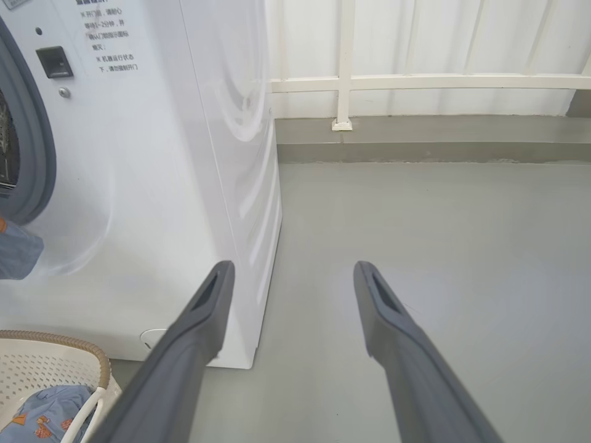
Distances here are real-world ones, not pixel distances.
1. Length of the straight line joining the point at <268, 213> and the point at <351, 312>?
Roughly 24cm in a straight line.
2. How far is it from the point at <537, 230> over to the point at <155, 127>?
Roughly 82cm in a straight line.
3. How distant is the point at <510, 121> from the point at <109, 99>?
My estimate is 125cm.
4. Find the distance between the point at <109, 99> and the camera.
It's 21cm away.
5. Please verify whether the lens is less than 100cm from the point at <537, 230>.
yes
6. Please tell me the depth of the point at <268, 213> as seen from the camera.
About 58cm from the camera.
